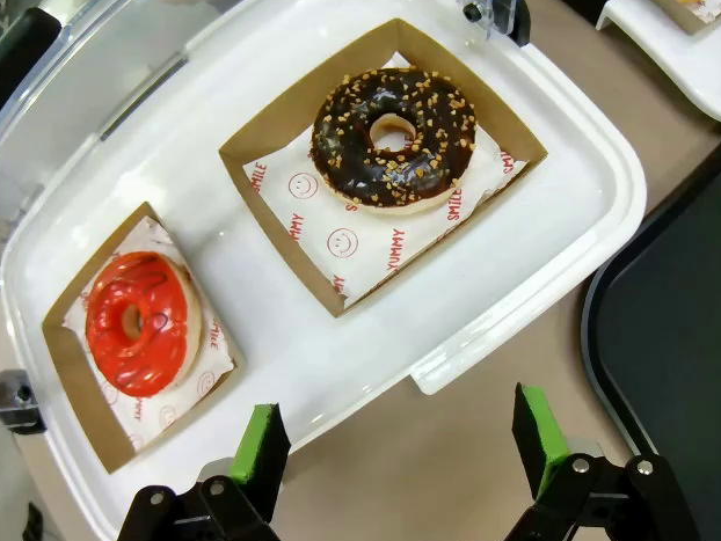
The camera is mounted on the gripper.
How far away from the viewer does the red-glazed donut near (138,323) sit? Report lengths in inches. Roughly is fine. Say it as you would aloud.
Ten inches
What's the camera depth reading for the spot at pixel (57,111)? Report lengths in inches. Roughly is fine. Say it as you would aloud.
Ten inches
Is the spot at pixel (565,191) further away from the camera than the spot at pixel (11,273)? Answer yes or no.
No
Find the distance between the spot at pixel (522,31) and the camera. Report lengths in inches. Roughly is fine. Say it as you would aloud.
Eight inches
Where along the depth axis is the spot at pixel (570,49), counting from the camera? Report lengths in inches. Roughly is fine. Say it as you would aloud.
Nine inches
